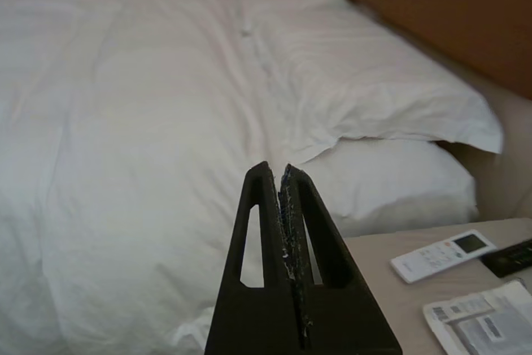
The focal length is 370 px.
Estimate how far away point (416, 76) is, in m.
0.785
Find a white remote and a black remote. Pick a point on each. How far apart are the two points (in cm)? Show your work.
White remote: at (443, 255), depth ≈ 61.5 cm
Black remote: at (522, 252), depth ≈ 62.6 cm
Difference across the image ≈ 14.3 cm
Depth difference = 62.6 - 61.5 = 1.1 cm
Total distance = √(difference across the image² + depth difference²) = √(14.3² + 1.1²) = 14.3 cm
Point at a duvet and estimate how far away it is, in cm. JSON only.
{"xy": [59, 157], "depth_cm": 61.2}
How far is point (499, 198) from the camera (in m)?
0.790
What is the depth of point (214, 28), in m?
1.067
